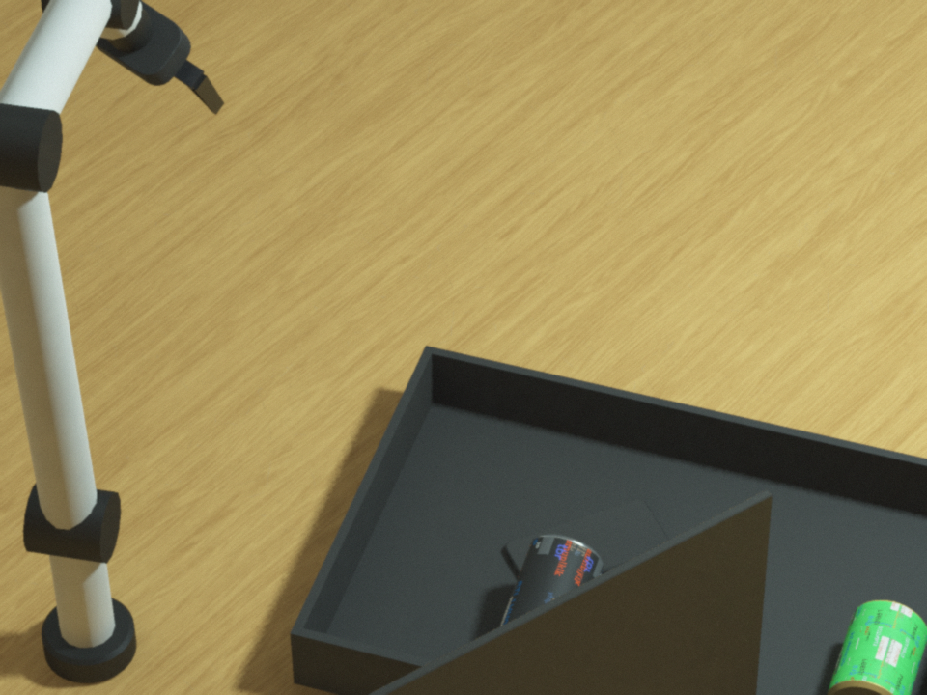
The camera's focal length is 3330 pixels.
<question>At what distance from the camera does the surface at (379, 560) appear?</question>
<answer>I'd say 3.29 m.</answer>
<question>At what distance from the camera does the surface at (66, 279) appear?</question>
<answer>I'd say 3.58 m.</answer>
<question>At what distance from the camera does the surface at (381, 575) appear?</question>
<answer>I'd say 3.28 m.</answer>
